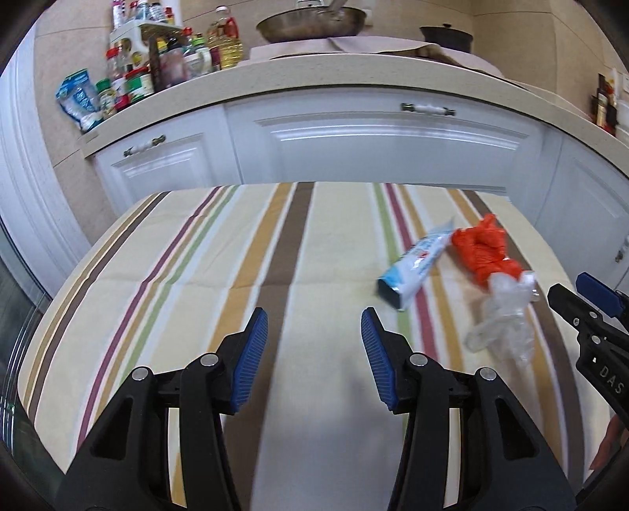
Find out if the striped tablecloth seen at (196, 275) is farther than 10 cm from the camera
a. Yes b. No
a
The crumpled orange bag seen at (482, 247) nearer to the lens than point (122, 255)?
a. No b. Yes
b
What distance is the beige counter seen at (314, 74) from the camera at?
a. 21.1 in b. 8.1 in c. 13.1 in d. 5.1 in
c
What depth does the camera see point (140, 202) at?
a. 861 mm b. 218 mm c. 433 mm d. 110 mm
c
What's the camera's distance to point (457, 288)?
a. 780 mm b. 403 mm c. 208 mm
c
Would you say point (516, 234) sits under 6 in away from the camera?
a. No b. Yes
a
